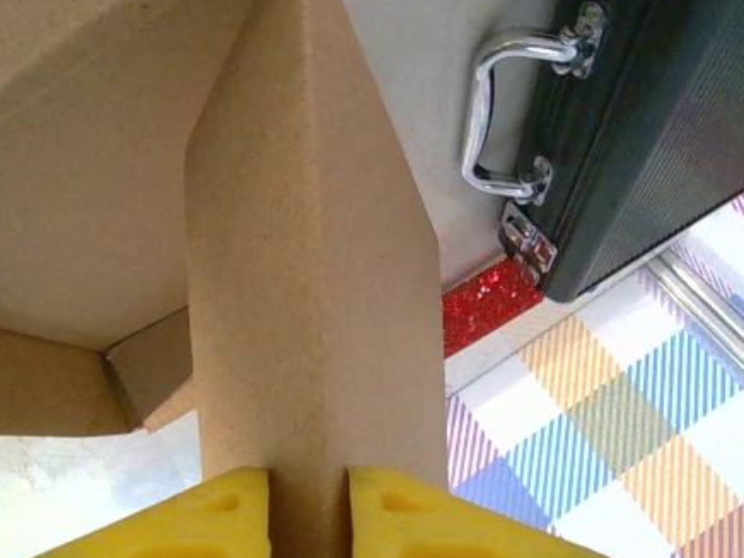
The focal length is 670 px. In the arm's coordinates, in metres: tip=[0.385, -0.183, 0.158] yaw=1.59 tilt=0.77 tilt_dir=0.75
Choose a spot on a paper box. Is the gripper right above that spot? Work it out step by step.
Paper box: pixel (11, 94)
Going straight down, the gripper lands at: (255, 414)
Offset right in the image ≈ -0.008 m
Offset up in the image ≈ 0.035 m
Image right, in the arm's axes = (cos(yaw), sin(yaw)) = (cos(1.59), sin(1.59)) = (-0.019, 1.000)
Image up, in the arm's axes = (-sin(yaw), cos(yaw)) = (-1.000, -0.019)
Move = offset right × image right + offset up × image up = -0.008 × (-0.019, 1.000) + 0.035 × (-1.000, -0.019) = (-0.035, -0.009) m
New position = tip + move = (0.385, -0.183) + (-0.035, -0.009) = (0.350, -0.192) m
Distance to move = √((-0.035)² + (-0.009)²) = 0.036 m
Lined up (within 0.02 m)? 0.036 ≥ 0.02, so no
